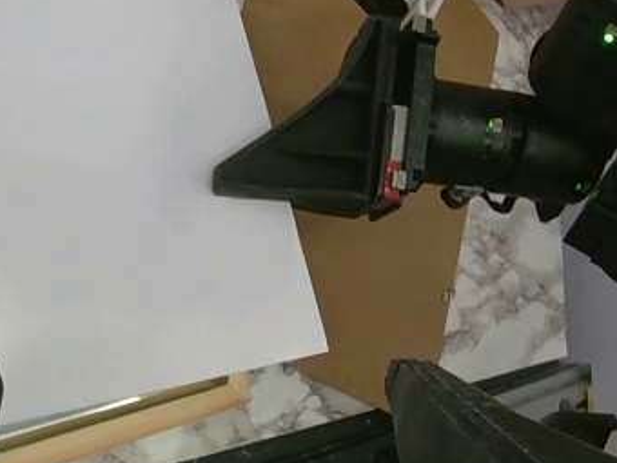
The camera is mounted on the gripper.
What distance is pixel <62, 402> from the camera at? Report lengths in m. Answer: approximately 0.348 metres
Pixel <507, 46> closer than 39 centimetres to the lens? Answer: nope
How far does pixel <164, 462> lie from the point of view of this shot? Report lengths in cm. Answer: approximately 40.8 centimetres
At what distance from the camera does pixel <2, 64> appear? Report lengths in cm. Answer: approximately 35.3 centimetres
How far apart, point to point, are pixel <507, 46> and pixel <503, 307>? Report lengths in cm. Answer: approximately 26.8 centimetres
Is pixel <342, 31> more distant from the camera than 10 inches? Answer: yep
